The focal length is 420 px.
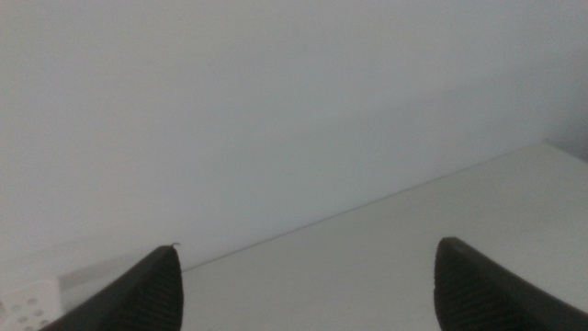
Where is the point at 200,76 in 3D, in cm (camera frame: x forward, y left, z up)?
(49.5, 11.1, 10.6)

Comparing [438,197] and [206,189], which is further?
[438,197]

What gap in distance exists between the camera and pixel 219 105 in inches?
20.57

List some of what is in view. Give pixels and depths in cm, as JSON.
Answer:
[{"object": "dustbin", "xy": [28, 299], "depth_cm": 44.4}]

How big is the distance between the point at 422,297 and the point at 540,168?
0.393 metres

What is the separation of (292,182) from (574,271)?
1.333 feet

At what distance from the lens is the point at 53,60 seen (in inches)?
16.66

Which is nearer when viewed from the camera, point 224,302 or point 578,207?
point 224,302

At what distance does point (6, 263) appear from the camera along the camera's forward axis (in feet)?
1.654

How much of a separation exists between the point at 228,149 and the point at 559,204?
54.4 centimetres

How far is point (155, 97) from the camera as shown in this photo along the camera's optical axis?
48.5 centimetres

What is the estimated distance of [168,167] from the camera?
0.535 m

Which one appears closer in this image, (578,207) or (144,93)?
(144,93)

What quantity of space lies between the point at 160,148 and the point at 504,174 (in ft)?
2.036

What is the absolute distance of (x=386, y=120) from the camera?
0.653 m

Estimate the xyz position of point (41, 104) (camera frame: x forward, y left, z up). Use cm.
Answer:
(43.8, 26.4, 6.5)

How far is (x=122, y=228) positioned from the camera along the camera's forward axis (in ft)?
1.801

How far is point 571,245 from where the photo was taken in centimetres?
60.3
